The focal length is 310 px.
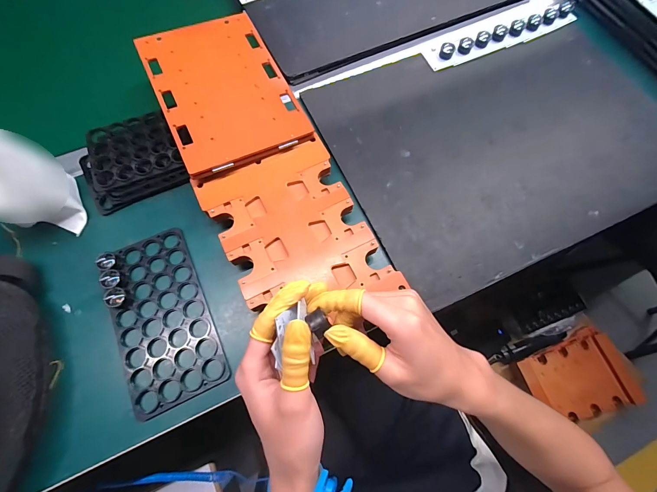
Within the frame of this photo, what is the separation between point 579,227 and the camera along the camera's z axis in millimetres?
389

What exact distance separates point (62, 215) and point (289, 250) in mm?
302

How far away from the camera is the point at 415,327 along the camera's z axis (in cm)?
22.6

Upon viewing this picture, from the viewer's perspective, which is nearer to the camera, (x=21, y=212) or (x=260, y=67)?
(x=21, y=212)

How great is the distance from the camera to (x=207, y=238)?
38.4 centimetres

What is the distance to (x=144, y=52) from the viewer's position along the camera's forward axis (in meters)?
0.407

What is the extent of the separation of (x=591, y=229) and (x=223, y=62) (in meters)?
0.525

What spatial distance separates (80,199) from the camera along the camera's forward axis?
1.300 feet

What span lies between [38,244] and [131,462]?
2.346 ft

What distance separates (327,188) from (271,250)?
102mm

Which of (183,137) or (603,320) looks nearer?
(183,137)

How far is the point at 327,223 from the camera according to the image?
36.0 centimetres

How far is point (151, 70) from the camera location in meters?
0.401

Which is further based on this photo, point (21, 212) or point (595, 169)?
point (595, 169)

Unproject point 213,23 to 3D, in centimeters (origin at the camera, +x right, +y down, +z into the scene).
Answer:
(-16.3, -31.6, 43.5)

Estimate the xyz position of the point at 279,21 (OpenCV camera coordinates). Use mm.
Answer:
(-79, -364, 497)

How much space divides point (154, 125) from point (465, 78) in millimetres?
465

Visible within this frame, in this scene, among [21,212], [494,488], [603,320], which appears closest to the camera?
[21,212]

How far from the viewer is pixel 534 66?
488mm

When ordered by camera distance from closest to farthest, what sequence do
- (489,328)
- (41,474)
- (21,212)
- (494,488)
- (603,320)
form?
(41,474) → (21,212) → (494,488) → (489,328) → (603,320)

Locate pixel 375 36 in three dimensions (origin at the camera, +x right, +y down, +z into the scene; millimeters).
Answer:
(75, -338, 493)

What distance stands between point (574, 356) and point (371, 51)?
2.853 feet

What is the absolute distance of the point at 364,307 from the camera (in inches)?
9.07
